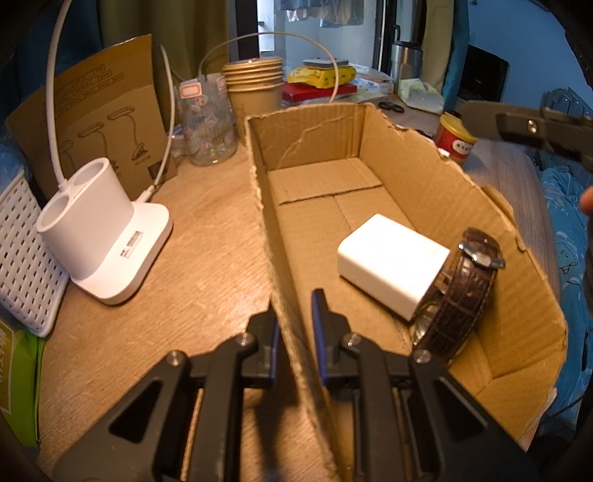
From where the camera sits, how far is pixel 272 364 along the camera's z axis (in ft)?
0.23

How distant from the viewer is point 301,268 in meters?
0.15

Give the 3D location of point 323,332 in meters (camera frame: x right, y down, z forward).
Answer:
(0.012, 0.037, 0.085)

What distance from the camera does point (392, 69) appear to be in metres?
0.45

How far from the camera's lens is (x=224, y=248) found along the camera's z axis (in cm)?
16.6

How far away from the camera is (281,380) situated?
0.347ft

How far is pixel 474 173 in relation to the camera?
24.3cm

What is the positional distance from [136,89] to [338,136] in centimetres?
21.4

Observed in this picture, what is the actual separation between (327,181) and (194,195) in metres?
0.13

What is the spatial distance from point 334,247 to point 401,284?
65 mm

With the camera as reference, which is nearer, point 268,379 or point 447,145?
point 268,379

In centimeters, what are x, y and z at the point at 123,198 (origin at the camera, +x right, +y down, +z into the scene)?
(-15.6, -3.8, 16.4)

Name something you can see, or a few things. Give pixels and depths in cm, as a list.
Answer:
- brown leather watch (458, 293): 7.7 cm
- white charger block (391, 265): 11.3 cm
- open cardboard box (308, 137): 20.8 cm

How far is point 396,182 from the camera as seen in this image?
0.18m

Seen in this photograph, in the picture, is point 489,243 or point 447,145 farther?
point 447,145

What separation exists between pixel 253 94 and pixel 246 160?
0.08 meters

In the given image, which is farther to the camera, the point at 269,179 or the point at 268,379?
the point at 269,179

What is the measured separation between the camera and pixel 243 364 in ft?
0.23
